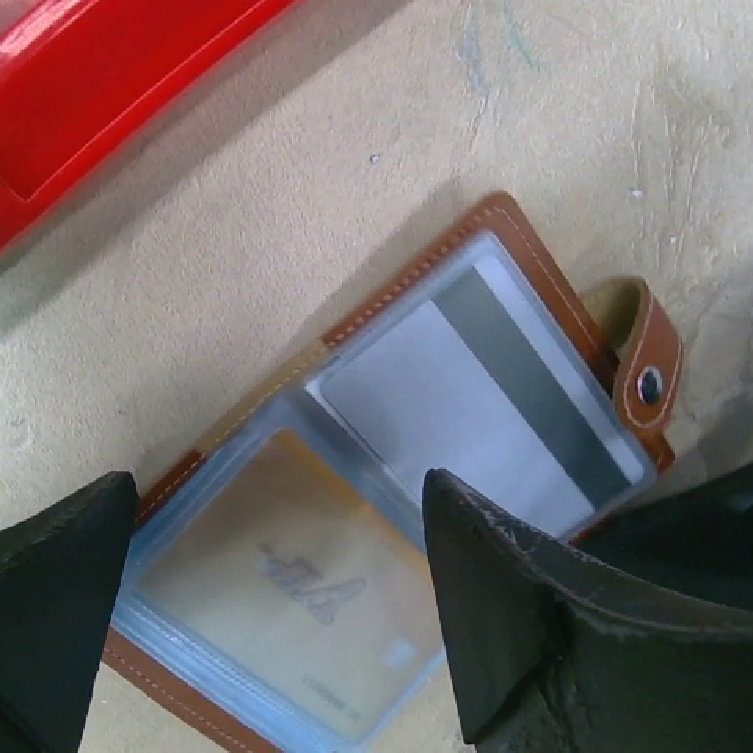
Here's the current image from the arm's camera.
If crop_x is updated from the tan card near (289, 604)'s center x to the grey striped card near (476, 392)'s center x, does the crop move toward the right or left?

right

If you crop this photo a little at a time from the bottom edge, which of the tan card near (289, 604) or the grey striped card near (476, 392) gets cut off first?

the tan card

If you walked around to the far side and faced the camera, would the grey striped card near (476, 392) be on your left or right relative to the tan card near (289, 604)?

left

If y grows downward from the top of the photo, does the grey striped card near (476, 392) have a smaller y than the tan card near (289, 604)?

yes

